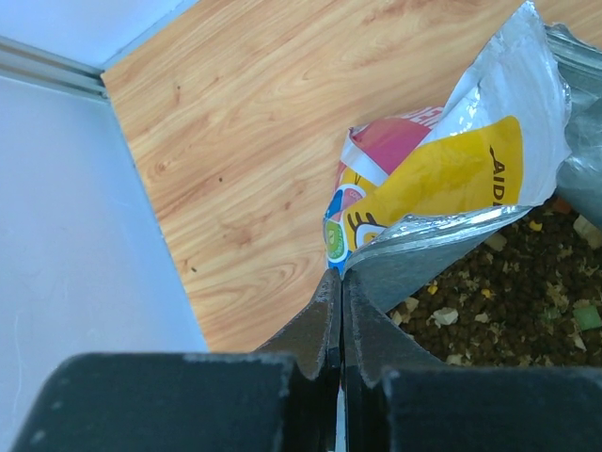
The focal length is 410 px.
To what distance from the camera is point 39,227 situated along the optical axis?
0.46m

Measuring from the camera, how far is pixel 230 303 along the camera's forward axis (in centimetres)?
50.6

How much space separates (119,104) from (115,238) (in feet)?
0.57

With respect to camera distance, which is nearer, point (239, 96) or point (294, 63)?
point (294, 63)

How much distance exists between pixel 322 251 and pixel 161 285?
0.23 metres

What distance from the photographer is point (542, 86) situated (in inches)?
5.08

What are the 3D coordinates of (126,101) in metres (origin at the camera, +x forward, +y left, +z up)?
(0.551, 0.223, 0.161)

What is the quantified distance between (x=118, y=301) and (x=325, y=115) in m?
0.32

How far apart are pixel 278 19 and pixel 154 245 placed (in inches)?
12.53

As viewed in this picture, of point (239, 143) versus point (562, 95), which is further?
point (239, 143)

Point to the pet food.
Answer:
(524, 293)

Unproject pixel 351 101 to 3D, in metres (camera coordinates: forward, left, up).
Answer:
(0.423, -0.053, 0.130)

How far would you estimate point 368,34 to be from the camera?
16.17 inches

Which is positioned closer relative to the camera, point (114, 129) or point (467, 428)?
point (467, 428)

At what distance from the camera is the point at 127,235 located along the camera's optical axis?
54.5 cm

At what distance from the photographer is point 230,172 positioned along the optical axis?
0.49 metres

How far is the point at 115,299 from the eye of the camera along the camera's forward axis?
0.49 meters

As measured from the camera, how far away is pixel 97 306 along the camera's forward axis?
0.47 metres
